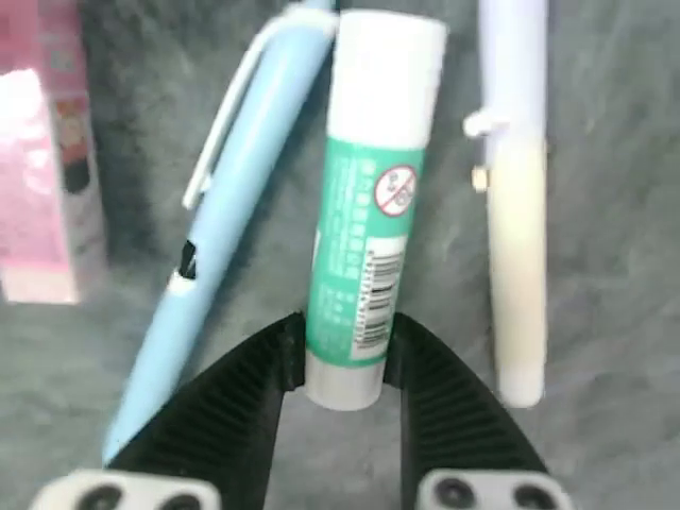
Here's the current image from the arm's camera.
depth from camera for the glue stick at (x=372, y=213)
Roughly is fine.
Answer:
4 in
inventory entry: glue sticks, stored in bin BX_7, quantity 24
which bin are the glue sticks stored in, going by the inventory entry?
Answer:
they're stored in bin BX_7.
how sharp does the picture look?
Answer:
pretty soft and a bit blurry
What's the distance to pixel (x=123, y=167) from the camera position? Roughly is fine.
Answer:
4 in
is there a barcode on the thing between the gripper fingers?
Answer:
yes, there is
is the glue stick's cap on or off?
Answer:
the cap is on.
